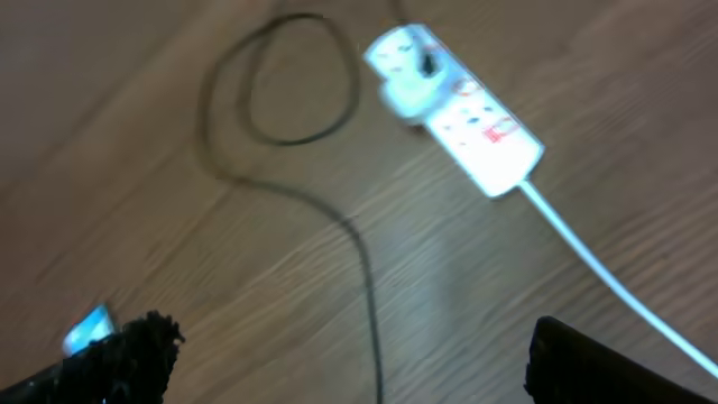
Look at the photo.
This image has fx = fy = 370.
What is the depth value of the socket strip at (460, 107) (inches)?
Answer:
13.7 in.
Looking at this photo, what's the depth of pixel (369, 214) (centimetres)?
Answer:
38.8 cm.
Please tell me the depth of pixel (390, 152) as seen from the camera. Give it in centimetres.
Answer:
39.0 cm.
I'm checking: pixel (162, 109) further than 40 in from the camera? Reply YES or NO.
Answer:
NO.
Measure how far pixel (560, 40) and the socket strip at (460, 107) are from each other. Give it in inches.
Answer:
4.7 in.
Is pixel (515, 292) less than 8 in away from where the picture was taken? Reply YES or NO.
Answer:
NO.
